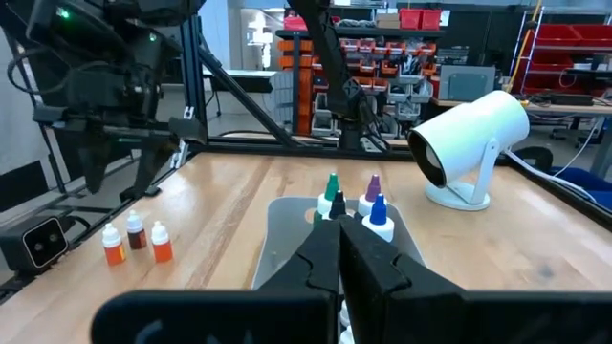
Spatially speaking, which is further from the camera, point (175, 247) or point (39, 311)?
point (175, 247)

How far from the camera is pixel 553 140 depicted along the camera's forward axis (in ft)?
10.719

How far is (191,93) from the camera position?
0.677 metres

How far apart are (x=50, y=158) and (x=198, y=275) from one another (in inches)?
98.39

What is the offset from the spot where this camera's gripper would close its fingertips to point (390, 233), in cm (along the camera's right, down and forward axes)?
(5.7, 3.0, 14.2)

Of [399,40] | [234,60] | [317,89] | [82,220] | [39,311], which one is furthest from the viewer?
[234,60]

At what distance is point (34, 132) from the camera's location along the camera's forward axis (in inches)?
80.52

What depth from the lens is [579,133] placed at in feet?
10.902

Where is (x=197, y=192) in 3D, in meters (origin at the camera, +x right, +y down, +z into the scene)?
(-0.189, 0.033, 0.531)

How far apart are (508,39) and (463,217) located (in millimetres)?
3729

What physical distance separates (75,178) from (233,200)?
2.549m

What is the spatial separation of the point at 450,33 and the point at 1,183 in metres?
4.042

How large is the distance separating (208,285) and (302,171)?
1.122ft

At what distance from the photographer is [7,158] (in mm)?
1880

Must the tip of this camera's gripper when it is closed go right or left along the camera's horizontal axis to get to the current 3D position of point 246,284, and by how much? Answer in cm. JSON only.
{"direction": "left", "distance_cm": 7.6}

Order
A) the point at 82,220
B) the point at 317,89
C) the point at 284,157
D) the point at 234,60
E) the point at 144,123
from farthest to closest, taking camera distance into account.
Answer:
the point at 234,60 > the point at 317,89 > the point at 284,157 > the point at 82,220 > the point at 144,123

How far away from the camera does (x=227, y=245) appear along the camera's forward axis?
392mm

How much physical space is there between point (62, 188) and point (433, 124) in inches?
106.36

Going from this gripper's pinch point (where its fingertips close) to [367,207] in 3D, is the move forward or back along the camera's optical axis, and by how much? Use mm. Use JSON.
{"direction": "forward", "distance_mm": 180}

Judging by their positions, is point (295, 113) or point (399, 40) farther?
point (295, 113)

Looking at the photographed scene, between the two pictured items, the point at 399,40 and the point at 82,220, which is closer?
the point at 82,220

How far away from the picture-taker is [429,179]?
0.524m

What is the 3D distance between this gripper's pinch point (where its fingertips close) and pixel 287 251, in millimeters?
250

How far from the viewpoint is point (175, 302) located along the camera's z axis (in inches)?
1.40

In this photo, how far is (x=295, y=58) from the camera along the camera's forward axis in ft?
7.827

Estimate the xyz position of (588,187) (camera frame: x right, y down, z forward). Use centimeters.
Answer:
(198.9, 10.1, 217.3)

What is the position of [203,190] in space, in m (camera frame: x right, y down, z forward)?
(-0.182, 0.030, 0.539)
